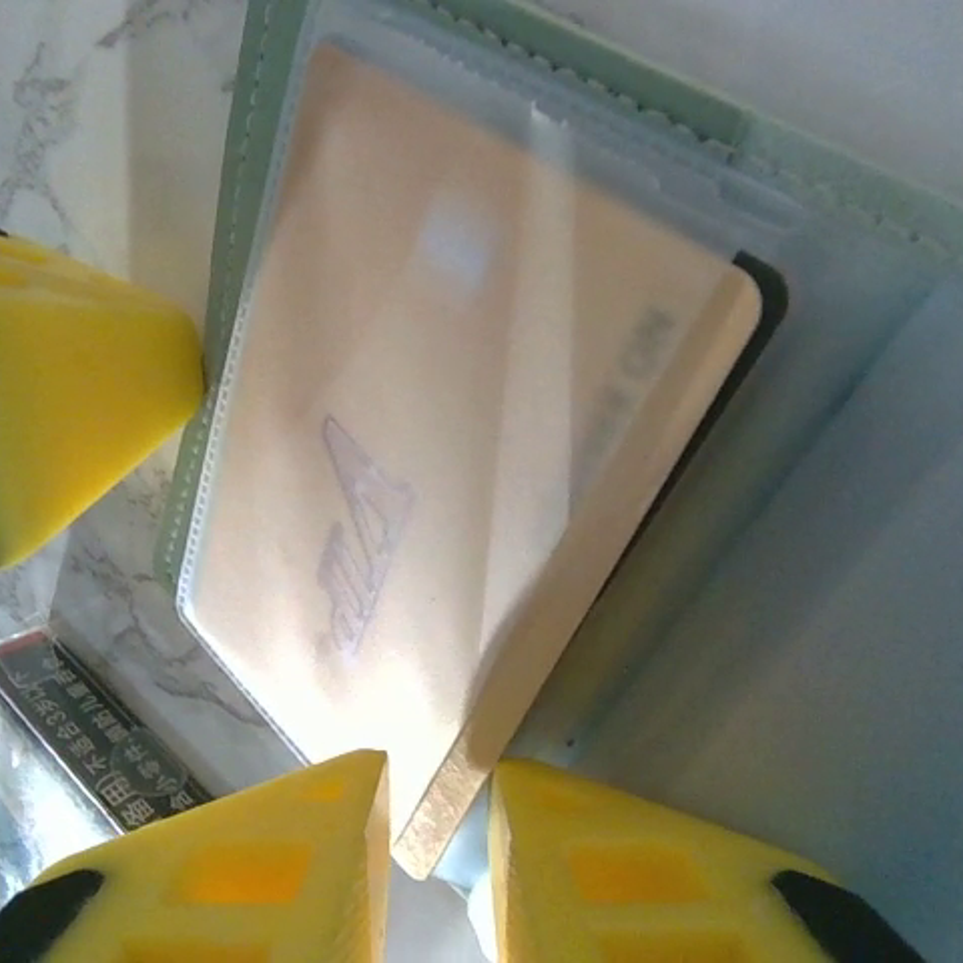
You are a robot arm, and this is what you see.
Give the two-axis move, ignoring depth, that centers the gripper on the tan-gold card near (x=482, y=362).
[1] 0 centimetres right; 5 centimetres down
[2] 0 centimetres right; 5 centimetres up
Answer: 2
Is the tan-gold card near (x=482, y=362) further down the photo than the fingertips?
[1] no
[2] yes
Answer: 1
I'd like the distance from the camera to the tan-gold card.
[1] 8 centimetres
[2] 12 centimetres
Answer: 1
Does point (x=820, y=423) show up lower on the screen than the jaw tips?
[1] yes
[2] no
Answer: 2
